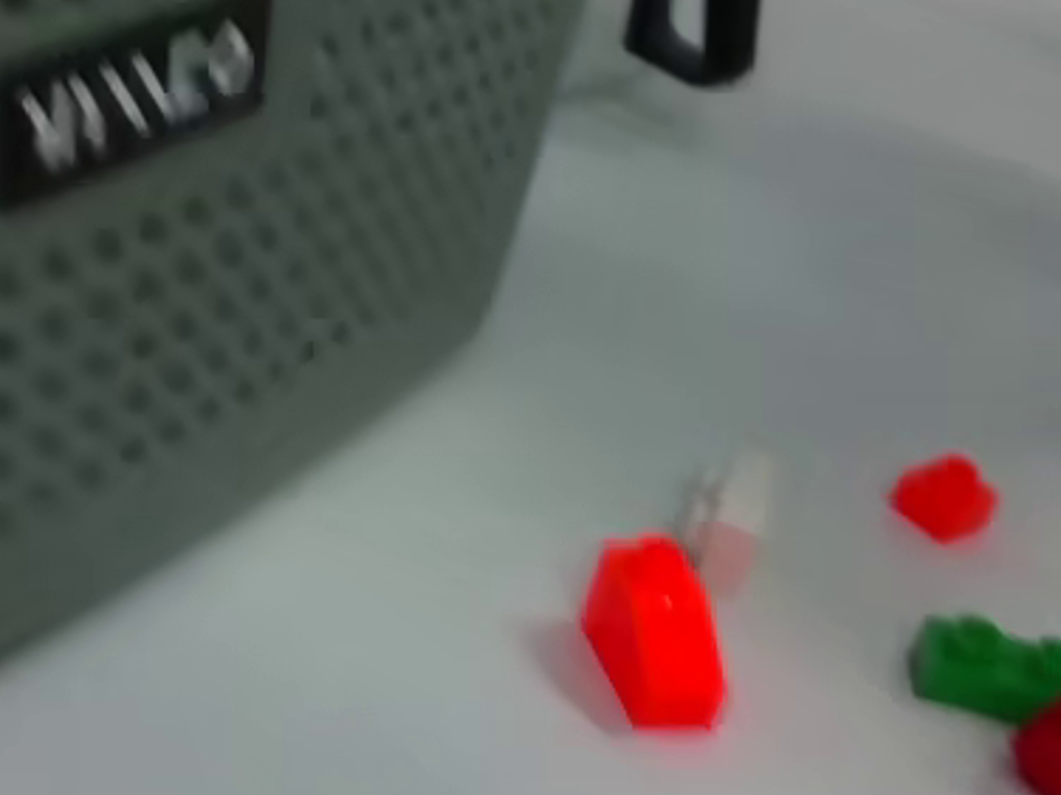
Q: Set the gripper width for the small red block seen at x=941, y=497: how wide is it, in centimeters?
A: 1.8
Q: Give me the depth of the small red block seen at x=941, y=497. In centimeters, please.
A: 38.3
